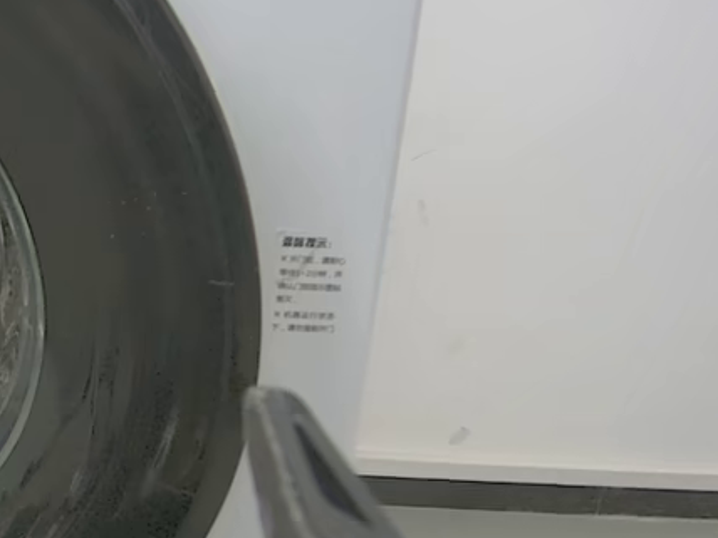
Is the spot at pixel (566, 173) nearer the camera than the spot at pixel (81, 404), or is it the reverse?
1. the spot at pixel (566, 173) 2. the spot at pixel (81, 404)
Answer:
2.
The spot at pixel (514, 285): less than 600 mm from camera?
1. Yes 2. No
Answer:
2.
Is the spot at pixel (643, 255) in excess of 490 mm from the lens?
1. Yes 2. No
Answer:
1.
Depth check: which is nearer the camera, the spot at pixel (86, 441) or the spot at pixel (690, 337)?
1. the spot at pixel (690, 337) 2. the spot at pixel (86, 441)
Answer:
2.
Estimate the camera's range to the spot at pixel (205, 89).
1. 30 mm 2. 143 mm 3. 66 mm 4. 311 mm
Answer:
4.
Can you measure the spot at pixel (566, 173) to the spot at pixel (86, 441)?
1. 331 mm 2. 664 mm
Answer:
2.
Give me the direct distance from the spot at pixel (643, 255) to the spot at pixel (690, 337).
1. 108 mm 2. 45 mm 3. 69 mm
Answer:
1.
